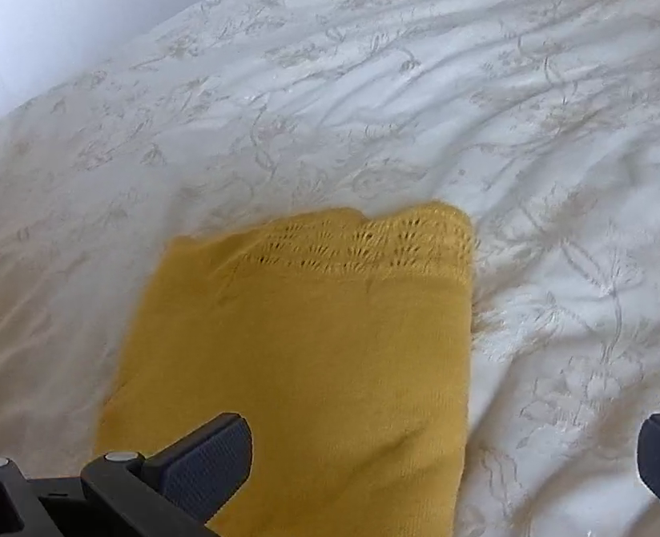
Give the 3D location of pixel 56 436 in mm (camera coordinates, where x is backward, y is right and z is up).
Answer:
(-357, -186, -107)

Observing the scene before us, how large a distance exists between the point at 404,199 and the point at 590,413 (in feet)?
0.741

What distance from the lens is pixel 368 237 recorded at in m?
0.366

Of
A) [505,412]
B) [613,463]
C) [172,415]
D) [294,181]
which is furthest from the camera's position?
[294,181]

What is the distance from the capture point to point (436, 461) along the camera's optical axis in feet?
0.810

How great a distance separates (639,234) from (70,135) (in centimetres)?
70.4

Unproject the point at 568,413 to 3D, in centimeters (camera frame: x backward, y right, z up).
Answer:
(-26.1, 11.1, -6.9)

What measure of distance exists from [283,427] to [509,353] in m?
0.121

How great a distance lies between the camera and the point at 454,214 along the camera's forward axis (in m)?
0.364

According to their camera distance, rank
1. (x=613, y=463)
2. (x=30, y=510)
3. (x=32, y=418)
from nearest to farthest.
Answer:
1. (x=30, y=510)
2. (x=613, y=463)
3. (x=32, y=418)

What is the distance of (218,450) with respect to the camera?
0.391 feet

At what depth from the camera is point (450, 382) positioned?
0.901 ft

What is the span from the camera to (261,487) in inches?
10.42

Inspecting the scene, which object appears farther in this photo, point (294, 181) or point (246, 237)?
point (294, 181)

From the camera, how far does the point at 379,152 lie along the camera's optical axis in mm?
501

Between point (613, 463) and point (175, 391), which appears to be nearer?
point (613, 463)

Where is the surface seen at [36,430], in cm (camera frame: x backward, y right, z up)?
(-36.8, -20.8, -10.7)

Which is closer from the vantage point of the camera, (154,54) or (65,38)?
(154,54)

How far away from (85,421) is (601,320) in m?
0.321

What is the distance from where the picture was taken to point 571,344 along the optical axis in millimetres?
291

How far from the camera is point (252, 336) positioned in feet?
1.090

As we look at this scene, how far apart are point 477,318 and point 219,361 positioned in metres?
0.145

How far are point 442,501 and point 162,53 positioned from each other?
2.762 ft
